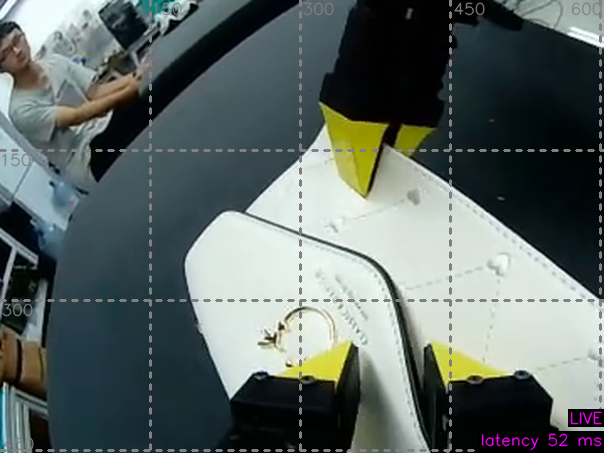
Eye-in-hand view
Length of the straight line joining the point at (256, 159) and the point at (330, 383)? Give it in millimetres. 246 mm
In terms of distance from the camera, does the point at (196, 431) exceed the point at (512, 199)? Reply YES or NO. YES
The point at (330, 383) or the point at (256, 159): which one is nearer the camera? The point at (330, 383)
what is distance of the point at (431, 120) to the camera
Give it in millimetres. 153 mm
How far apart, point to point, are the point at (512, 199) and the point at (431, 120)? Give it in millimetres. 60 mm
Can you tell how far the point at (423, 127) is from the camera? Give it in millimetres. 154 mm
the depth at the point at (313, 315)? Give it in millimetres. 138 mm
